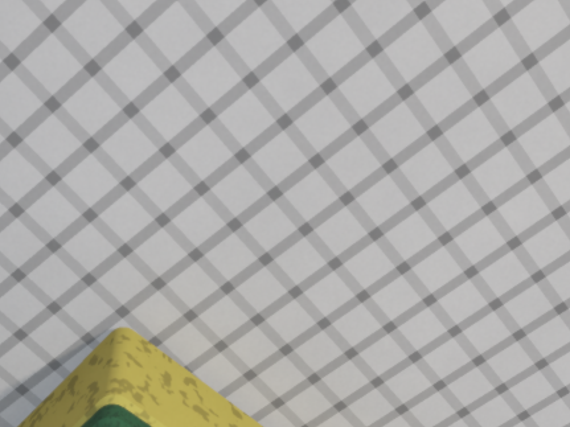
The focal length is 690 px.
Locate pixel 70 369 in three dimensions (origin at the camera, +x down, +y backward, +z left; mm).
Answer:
(38, -162, 52)

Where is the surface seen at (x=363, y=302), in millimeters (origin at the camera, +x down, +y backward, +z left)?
(21, -166, -18)

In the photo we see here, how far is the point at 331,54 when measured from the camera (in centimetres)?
14.3

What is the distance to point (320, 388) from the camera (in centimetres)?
17.4

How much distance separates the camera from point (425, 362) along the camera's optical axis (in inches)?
6.87

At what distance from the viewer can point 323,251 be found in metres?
0.159

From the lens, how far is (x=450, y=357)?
6.89 inches

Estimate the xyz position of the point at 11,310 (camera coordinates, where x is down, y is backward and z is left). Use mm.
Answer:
(22, -154, 63)

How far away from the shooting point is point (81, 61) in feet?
0.445

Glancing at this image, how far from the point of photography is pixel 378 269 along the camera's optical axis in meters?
0.163

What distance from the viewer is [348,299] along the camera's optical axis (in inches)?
6.49

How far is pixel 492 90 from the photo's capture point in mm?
150
